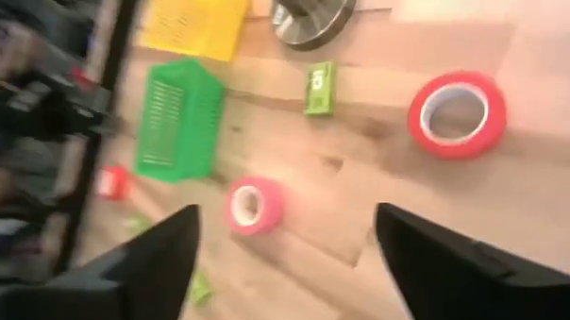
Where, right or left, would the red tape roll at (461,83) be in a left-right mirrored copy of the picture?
left
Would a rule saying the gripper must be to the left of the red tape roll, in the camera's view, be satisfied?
yes
